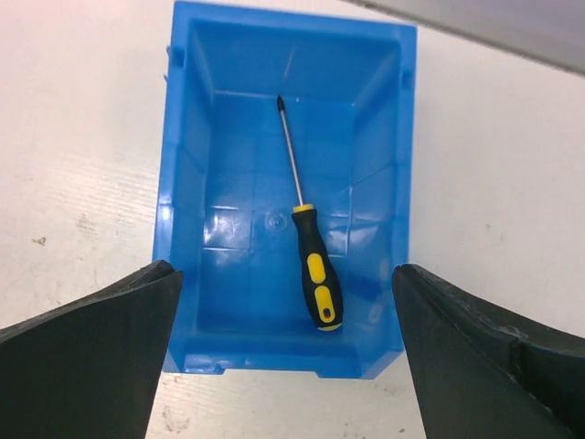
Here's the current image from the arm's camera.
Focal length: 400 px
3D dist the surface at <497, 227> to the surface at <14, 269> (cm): 42.0
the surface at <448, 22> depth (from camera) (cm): 37.4
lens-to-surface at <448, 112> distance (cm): 36.4
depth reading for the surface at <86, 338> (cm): 8.3
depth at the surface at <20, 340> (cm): 7.2
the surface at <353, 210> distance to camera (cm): 34.1
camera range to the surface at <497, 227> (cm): 36.2
